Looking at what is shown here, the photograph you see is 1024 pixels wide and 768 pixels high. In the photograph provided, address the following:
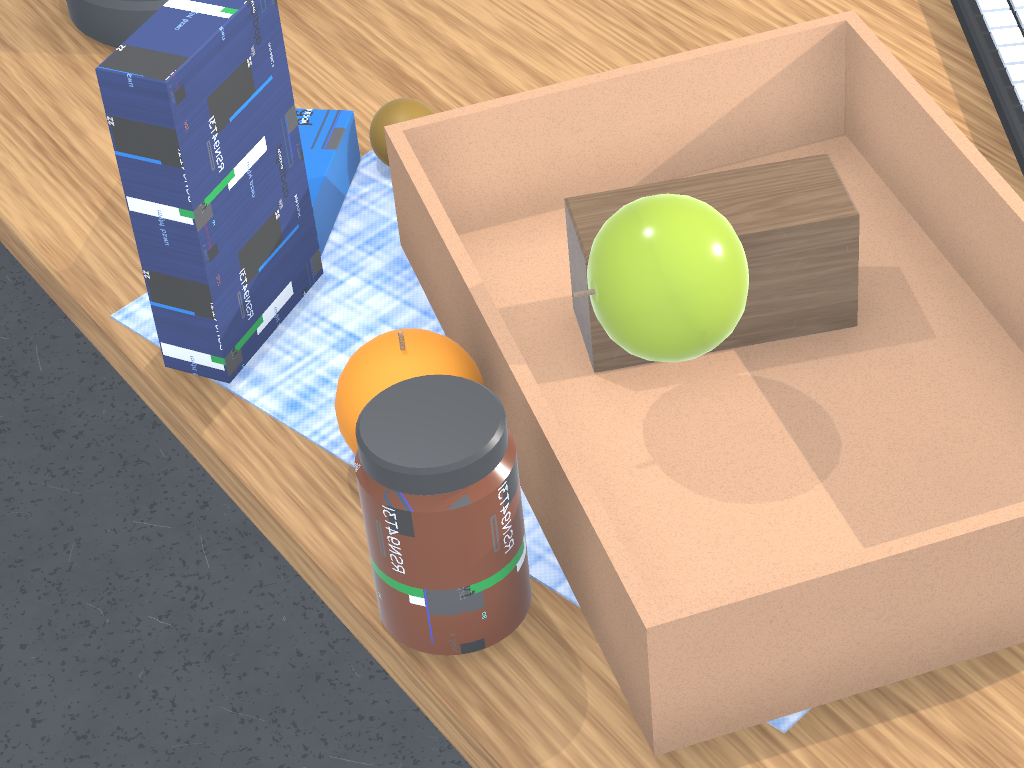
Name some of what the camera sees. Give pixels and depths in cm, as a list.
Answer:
- jar (443,514): 91.5 cm

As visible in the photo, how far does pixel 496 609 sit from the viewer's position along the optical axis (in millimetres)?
960

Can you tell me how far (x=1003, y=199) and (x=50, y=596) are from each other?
130.7 centimetres

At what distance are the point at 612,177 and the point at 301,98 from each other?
0.712 feet

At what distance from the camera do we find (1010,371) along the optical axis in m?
1.08

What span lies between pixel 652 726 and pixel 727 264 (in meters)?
0.21

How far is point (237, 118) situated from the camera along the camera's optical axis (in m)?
1.08

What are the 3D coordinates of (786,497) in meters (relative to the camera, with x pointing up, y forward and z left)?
(-0.051, 1.028, -0.124)

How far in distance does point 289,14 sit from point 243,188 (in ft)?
1.09

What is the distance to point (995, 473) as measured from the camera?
1029 millimetres

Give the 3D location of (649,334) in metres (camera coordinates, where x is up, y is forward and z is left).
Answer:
(0.022, 1.004, -0.061)

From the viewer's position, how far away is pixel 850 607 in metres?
0.90

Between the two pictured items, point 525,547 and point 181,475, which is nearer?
point 525,547

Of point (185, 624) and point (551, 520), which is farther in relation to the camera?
point (185, 624)

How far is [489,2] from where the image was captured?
4.564 feet

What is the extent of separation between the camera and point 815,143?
1239 millimetres

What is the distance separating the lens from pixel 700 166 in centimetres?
122.7

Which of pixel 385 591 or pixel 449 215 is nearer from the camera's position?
pixel 385 591
